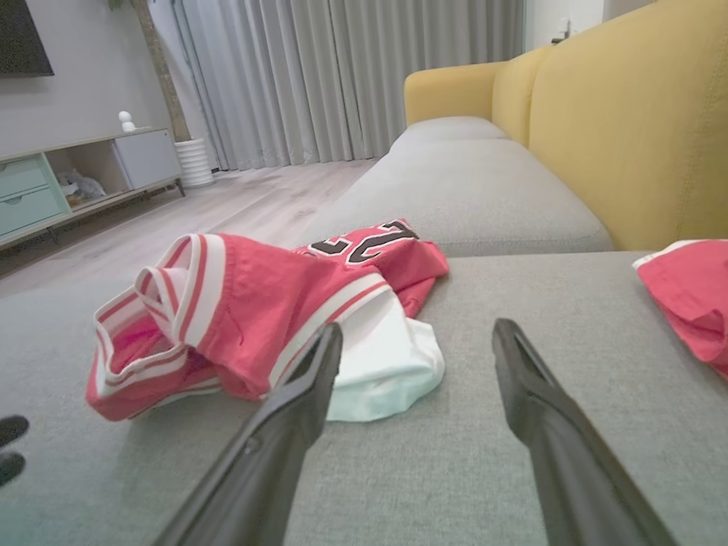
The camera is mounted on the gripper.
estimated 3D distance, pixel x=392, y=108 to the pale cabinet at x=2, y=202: 2.77 m
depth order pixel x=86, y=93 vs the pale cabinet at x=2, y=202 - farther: pixel x=86, y=93
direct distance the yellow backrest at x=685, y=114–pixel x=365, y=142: 3.39 m
